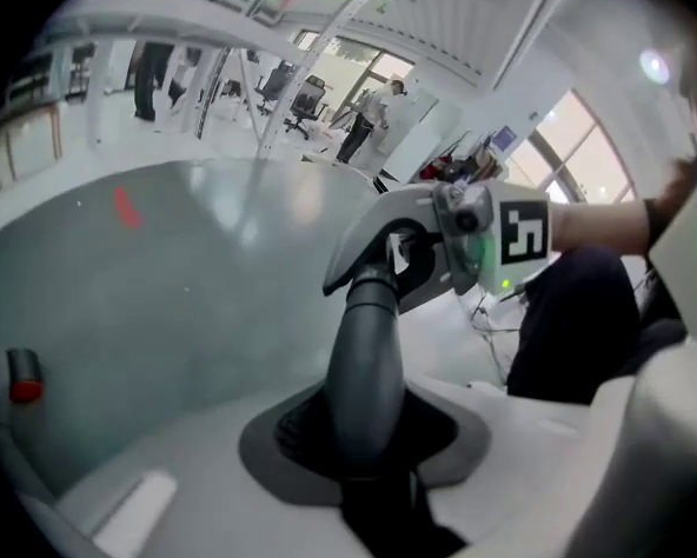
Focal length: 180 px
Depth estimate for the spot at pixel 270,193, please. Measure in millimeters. Close to 409 mm.
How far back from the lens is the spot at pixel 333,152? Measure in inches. 111.2 in.
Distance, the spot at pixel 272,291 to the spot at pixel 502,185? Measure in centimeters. Somewhere around 28.9 cm.
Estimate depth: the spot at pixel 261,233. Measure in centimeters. It's roughly 31.3 cm from the lens.
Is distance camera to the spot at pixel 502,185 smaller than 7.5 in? Yep
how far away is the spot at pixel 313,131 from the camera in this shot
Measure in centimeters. About 305.1 cm.
